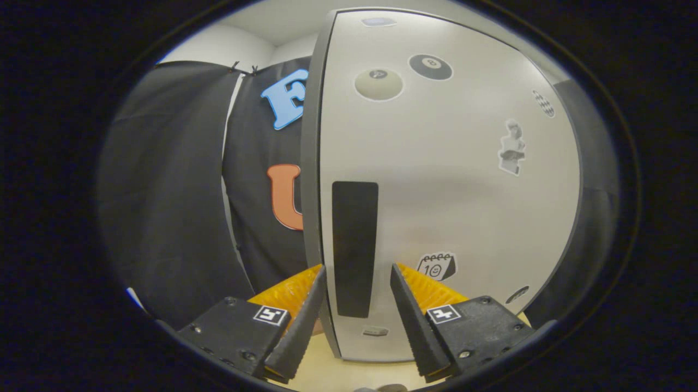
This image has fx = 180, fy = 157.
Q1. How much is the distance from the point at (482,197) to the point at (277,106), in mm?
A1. Around 937 millimetres, point to point.

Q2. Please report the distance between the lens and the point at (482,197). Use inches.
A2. Approximately 5.5 inches.

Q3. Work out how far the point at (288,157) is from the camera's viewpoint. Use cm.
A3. Close to 71.2 centimetres.

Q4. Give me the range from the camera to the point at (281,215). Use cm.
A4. 70.1 centimetres, roughly.

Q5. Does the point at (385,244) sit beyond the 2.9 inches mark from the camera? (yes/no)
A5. yes

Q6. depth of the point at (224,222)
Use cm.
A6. Close to 71.9 centimetres.

